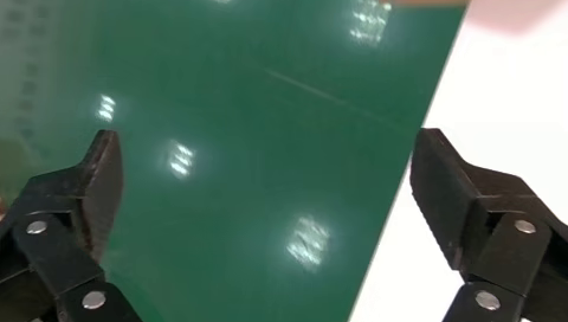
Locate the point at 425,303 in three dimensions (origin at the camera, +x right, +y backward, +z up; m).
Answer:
(0.094, -0.363, -0.095)

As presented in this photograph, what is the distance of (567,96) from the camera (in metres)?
0.302

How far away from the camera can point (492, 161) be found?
33.1cm

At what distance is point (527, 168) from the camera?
12.52 inches

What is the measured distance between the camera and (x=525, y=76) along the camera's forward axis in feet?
1.036

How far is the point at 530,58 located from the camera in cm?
31.4

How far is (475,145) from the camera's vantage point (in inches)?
13.30

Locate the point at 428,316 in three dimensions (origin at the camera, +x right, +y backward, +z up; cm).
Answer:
(9.5, -36.2, -10.3)

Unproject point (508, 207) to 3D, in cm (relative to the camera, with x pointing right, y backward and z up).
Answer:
(5.1, -12.3, -1.0)

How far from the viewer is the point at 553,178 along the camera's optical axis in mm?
309

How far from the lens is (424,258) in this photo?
14.28 inches

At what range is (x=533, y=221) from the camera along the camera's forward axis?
117mm
